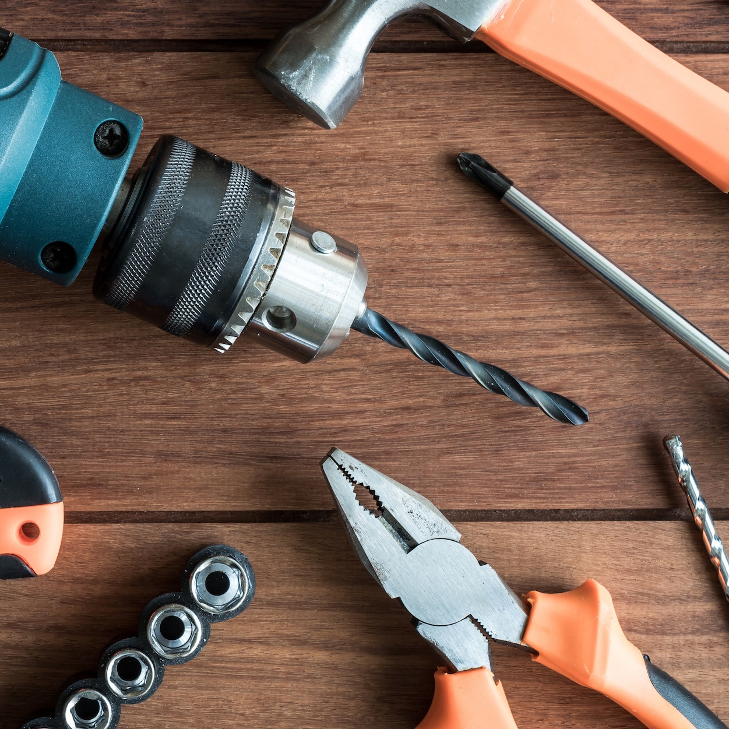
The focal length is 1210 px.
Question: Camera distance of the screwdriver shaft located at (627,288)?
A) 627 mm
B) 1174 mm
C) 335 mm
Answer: C)

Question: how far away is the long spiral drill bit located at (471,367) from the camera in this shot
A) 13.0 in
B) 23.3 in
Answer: A)

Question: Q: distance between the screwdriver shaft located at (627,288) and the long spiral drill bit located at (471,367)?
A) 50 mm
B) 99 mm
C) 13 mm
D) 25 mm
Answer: A)

